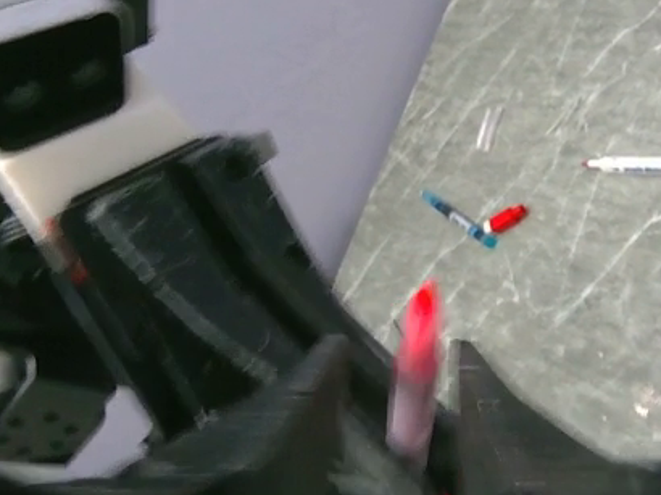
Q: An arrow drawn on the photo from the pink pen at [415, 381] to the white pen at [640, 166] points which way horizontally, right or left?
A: Right.
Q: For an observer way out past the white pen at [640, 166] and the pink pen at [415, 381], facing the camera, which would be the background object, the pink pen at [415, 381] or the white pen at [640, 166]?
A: The pink pen.
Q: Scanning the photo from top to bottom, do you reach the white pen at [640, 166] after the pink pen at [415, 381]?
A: No.
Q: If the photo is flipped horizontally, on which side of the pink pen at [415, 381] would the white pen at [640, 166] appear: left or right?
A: Left.
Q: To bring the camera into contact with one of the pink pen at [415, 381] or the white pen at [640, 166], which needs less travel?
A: The pink pen.
